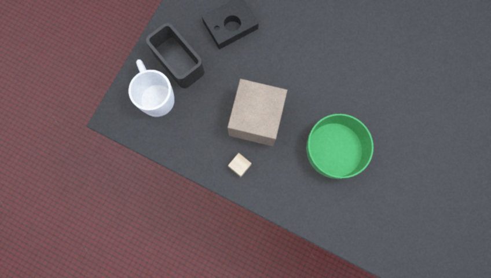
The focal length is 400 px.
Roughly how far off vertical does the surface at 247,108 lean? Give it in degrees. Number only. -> 90
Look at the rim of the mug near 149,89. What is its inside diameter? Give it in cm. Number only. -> 7
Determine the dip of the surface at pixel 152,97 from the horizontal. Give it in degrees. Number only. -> 0
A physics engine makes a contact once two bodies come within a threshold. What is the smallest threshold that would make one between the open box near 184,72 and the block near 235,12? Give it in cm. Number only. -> 5
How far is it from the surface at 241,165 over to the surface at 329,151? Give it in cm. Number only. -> 17
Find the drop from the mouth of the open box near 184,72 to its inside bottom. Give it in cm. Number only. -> 5
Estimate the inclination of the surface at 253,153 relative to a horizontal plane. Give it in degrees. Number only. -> 0
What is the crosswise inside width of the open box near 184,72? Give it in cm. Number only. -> 5
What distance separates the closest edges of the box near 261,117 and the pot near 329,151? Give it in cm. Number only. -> 6
